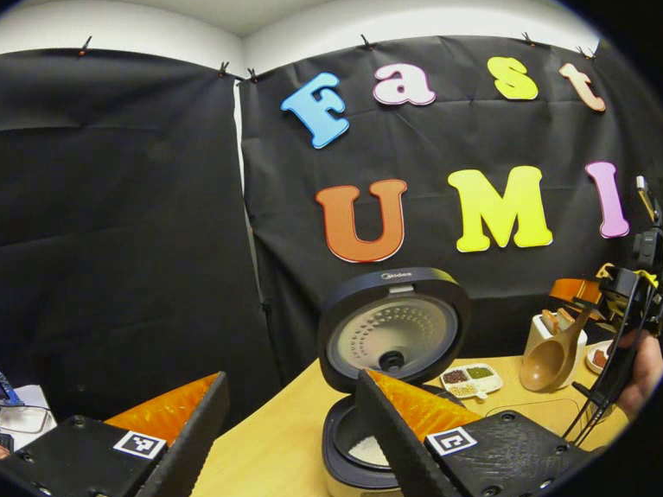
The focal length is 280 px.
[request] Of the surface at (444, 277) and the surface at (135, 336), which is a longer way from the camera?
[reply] the surface at (135, 336)
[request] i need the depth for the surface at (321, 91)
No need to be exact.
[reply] 918 mm
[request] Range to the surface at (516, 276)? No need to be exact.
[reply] 706 mm
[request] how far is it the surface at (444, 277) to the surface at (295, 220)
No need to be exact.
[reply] 733 mm
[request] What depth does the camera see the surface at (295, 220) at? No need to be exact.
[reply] 981 mm
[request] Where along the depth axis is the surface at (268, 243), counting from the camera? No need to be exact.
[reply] 1011 mm
